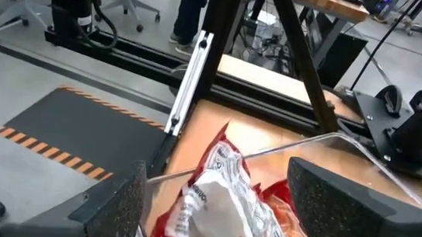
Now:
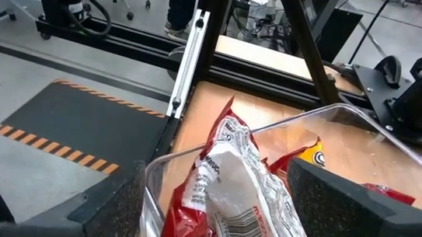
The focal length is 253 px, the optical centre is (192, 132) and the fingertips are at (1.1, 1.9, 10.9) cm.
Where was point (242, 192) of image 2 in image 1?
[228, 222]
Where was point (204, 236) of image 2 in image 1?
out of view
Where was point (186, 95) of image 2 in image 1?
[185, 112]
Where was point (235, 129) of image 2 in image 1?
[227, 155]
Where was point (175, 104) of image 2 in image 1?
[174, 121]
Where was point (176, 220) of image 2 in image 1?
out of view
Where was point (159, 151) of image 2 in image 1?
[154, 168]
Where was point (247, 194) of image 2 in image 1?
[233, 224]
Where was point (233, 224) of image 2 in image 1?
out of view
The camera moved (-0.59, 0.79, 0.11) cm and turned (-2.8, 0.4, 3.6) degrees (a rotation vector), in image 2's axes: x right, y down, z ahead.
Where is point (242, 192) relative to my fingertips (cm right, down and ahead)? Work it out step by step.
Same point in image 1: (228, 222)
Lens distortion: small
With the camera's turn undone = (228, 222) rotated by (2.8, -0.4, -3.6) degrees = (231, 206)
Parallax in y = 206 - 192 = 14 px
Pixels from centre = 206 - 132 = 74 px
Depth = (focal length × move down - pixels from centre × move ahead) / parallax = (253 × 0.79 - 74 × 0.11) / 14 = (199.87 - 8.14) / 14 = 191.73 / 14 = 13.7 cm
Right of the camera = (x - centre x) × depth / focal length = (242 - 192) × 13.7 / 253 = 2.7 cm
Down from the camera = (y - centre y) × depth / focal length = (192 - 132) × 13.7 / 253 = 3.2 cm
Offset = (right, down, depth) - fingertips = (2.7, 3.2, 13.7) - (1.1, 1.9, 10.9) = (1.6, 1.3, 2.8) cm
If I closed now, would that point be between the fingertips? no
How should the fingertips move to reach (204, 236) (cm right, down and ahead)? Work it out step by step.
Same point in image 1: out of view, so can't triangulate
Depth by eye ≈ 11.9 cm
Right of the camera = (x - centre x) × depth / focal length = (204 - 192) × 11.9 / 253 = 0.6 cm
Down from the camera = (y - centre y) × depth / focal length = (236 - 132) × 11.9 / 253 = 4.9 cm
Offset = (right, down, depth) - fingertips = (0.6, 4.9, 11.9) - (1.1, 1.9, 10.9) = (-0.5, 3.0, 1.0) cm
If I closed now, would that point be between the fingertips? no
